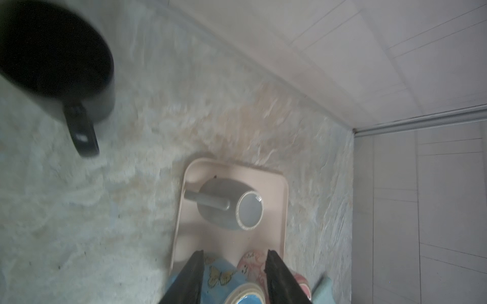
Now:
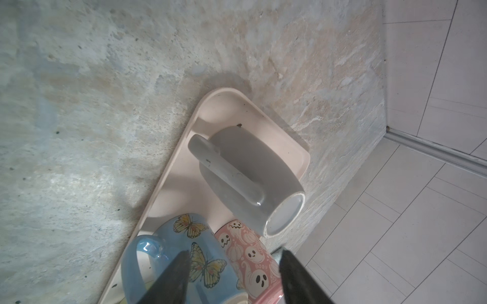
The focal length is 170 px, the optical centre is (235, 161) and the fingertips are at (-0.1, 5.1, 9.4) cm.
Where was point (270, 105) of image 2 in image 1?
[231, 157]
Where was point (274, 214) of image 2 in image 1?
[239, 208]
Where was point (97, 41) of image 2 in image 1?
[131, 167]
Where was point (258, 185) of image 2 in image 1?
[225, 198]
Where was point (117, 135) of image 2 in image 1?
[146, 208]
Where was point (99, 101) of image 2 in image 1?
[135, 193]
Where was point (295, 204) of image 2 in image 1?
[254, 199]
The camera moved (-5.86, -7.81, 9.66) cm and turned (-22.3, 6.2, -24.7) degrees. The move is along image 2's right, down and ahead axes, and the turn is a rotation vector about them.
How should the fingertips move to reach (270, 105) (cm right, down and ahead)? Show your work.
In image 1: (231, 157)
Lens distortion: small
Corrected for the turn = (231, 157) rotated by (22.3, -6.2, 24.7) degrees = (229, 83)
Disparity in x = 229 - 270 = -41 px
Pixels from centre = 229 - 235 = -6 px
Depth = (focal length * move right - pixels from centre * move ahead) / disparity = (170 * (-5.86) - (-6) * 9.66) / (-41) = (-996.2 - (-57.96)) / (-41) = -938.24 / (-41) = 22.9 cm
Right of the camera ≈ 4.7 cm
Down from the camera ≈ -7.1 cm
Offset = (right, down, depth) - fingertips = (4.7, -7.1, 22.9) - (-0.1, 5.1, 9.4) = (4.8, -12.2, 13.5) cm
Between the fingers? no
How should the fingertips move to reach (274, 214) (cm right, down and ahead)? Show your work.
In image 1: (239, 208)
Lens distortion: small
Corrected for the turn = (239, 208) rotated by (22.3, -6.2, 24.7) degrees = (215, 136)
Disparity in y = 136 - 214 = -78 px
Pixels from centre = 136 - 161 = -25 px
Depth = (focal length * move down - pixels from centre * move ahead) / disparity = (170 * (-7.81) - (-25) * 9.66) / (-78) = (-1327.7 - (-241.5)) / (-78) = -1086.2 / (-78) = 13.9 cm
Right of the camera ≈ 3.2 cm
Down from the camera ≈ 4.1 cm
Offset = (right, down, depth) - fingertips = (3.2, 4.1, 13.9) - (-0.1, 5.1, 9.4) = (3.3, -1.0, 4.5) cm
Between the fingers? no
